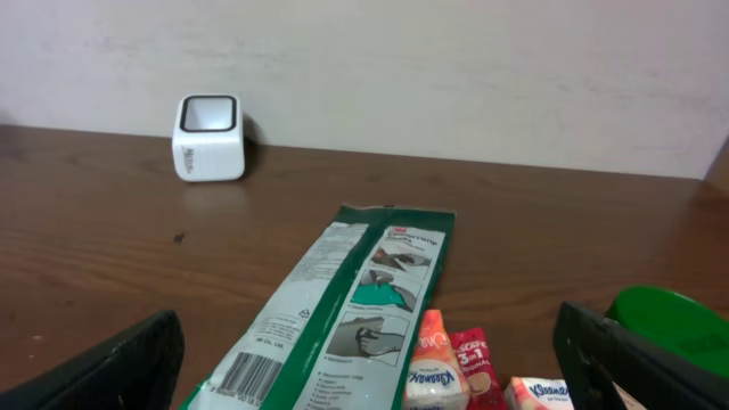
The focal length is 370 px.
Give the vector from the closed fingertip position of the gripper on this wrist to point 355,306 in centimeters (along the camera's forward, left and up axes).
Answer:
(19.2, 0.4, -4.6)

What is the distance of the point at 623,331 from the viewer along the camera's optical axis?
7.5 cm

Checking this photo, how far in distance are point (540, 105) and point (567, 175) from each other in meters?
0.125

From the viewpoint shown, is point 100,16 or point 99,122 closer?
point 100,16

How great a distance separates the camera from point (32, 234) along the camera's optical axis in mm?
384

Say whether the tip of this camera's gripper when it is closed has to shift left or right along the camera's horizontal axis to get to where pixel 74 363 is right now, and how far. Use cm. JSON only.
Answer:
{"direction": "left", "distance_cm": 5.1}

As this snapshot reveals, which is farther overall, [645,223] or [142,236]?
[645,223]

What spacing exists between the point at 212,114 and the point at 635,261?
1.826ft

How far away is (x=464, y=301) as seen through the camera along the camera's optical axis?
1.122 feet

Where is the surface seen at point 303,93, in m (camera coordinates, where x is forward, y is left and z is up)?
(0.582, 0.091, 0.172)

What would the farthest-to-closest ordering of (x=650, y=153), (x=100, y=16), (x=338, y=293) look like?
1. (x=650, y=153)
2. (x=100, y=16)
3. (x=338, y=293)

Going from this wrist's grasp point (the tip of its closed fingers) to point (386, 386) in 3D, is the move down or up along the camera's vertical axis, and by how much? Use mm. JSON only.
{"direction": "down", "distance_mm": 77}

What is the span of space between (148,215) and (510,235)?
42.6 cm

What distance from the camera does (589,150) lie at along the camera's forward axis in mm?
603

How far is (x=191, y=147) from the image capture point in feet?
1.523

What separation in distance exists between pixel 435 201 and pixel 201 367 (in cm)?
34.0

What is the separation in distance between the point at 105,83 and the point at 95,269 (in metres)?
0.385

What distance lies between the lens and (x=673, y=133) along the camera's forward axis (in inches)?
22.84

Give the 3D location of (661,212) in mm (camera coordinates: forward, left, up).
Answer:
(517, -424, -13)

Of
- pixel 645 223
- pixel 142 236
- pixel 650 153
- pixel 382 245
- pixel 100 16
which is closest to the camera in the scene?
pixel 382 245

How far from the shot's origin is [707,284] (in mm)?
387

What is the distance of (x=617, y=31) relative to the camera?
513 mm

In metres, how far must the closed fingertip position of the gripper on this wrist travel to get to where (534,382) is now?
0.207

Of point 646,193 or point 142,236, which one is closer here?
point 142,236

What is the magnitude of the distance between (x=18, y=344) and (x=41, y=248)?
0.416 feet

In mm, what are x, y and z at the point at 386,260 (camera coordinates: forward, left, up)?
(337, -23, -52)

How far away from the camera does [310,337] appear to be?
0.882 ft
